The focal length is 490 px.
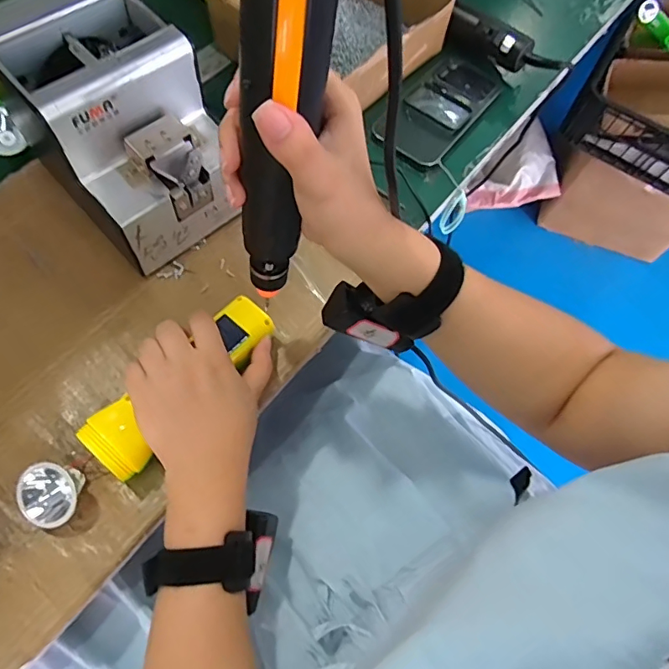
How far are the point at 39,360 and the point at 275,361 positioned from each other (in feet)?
0.643

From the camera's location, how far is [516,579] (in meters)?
0.214

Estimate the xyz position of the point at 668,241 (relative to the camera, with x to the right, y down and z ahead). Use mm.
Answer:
(855, -238, 1286)

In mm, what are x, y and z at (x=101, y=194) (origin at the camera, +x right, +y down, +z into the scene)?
(-187, -112, 388)

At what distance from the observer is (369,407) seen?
0.534 metres

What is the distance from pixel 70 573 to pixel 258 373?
190 millimetres

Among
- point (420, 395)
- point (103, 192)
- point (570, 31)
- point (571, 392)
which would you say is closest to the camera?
point (571, 392)

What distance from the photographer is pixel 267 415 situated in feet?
2.010

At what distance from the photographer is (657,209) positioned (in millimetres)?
1185

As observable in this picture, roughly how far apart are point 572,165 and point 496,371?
1.065m

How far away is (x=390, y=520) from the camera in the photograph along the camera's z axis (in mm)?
428

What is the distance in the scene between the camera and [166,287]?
0.436 metres

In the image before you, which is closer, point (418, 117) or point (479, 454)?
point (479, 454)

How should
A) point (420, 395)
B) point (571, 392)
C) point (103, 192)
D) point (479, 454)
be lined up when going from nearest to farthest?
1. point (571, 392)
2. point (103, 192)
3. point (479, 454)
4. point (420, 395)

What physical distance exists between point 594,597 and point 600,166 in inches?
47.67

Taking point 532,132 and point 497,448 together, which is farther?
point 532,132

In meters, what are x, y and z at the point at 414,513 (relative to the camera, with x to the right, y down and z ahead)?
(0.068, 0.153, 0.427)

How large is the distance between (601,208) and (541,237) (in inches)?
7.41

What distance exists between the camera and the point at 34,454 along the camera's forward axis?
0.371 meters

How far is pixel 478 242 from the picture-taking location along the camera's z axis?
4.667ft

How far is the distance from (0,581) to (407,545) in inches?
11.68

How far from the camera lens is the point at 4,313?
0.419m

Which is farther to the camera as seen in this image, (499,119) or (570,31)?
(570,31)
